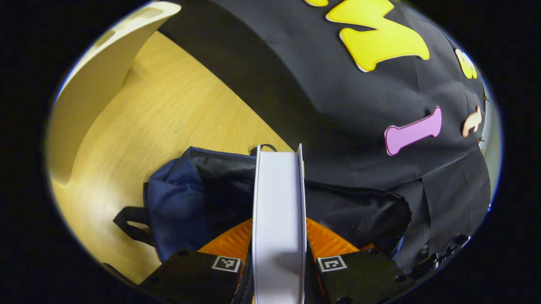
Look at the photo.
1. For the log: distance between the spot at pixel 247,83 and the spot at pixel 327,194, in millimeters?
353
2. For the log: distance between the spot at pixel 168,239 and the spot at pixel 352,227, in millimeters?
250
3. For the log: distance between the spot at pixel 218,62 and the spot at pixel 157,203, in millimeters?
373
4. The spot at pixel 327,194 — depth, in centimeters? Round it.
19
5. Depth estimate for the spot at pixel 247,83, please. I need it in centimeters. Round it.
36
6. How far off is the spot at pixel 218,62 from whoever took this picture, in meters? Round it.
0.31
